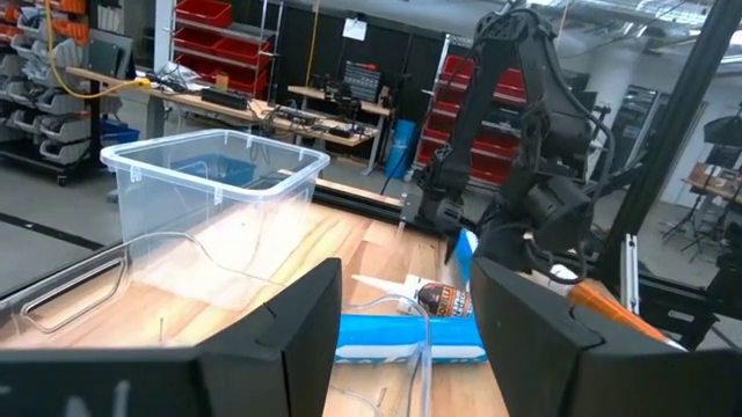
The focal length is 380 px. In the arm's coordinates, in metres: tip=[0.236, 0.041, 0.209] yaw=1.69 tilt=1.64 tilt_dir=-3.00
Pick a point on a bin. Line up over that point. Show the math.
Bin: pixel (209, 185)
Spot straight below the gripper: below the picture
Offset right in the picture ~ -0.157 m
Offset up in the picture ~ 0.243 m
Picture right, in the arm's axes = (cos(yaw), sin(yaw)) = (cos(1.69), sin(1.69)) = (-0.119, 0.993)
Picture up, in the arm's axes = (-sin(yaw), cos(yaw)) = (-0.993, -0.119)
Move = offset right * picture right + offset up * picture up = -0.157 * (-0.119, 0.993) + 0.243 * (-0.993, -0.119) = (-0.223, -0.185) m
New position = tip + move = (0.236, 0.041) + (-0.223, -0.185) = (0.013, -0.144) m
Distance to move = sqrt((-0.223)**2 + (-0.185)**2) = 0.290 m
Lined up to begin with (within 0.02 m)? 0.290 >= 0.02, so no
